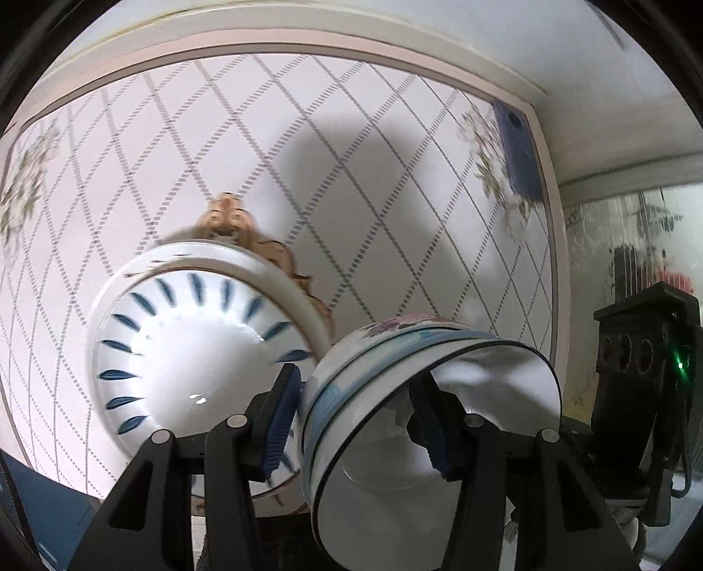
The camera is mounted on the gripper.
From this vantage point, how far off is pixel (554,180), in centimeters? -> About 32.0 centimeters.
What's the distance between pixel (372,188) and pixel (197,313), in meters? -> I'd say 0.176 meters.
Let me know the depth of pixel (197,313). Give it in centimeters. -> About 16.5 centimeters.
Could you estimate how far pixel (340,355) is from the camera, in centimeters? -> Depth: 10.4 centimeters.
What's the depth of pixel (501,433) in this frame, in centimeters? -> Close to 6.5 centimeters.
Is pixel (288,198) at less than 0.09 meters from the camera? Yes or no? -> No
